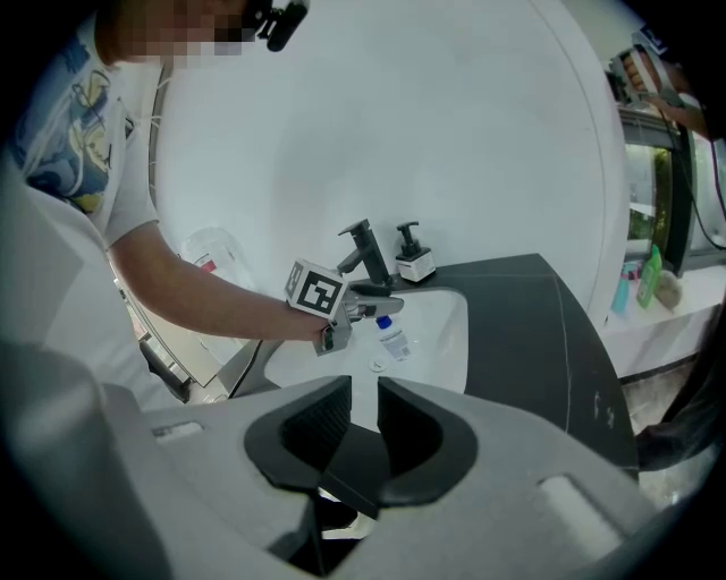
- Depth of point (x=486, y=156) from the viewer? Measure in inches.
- 10.3in.
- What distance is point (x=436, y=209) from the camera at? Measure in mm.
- 369mm.
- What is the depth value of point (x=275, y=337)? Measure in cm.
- 24.5cm.
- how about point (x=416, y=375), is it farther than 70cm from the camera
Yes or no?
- No.
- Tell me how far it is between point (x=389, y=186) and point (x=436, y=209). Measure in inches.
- 5.0in.
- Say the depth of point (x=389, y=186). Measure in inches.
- 15.1in.
